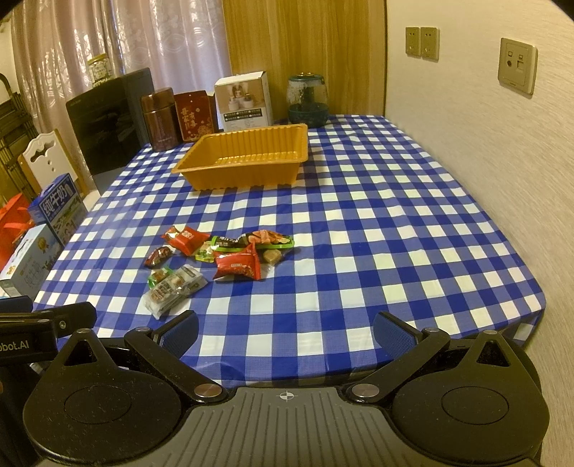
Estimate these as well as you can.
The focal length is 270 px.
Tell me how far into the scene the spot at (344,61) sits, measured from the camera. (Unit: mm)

Roughly 705 millimetres from the viewpoint.

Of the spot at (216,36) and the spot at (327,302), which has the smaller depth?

The spot at (327,302), I think.

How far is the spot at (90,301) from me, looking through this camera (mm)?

Depth: 335 millimetres.

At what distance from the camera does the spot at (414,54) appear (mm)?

Close to 524 millimetres.

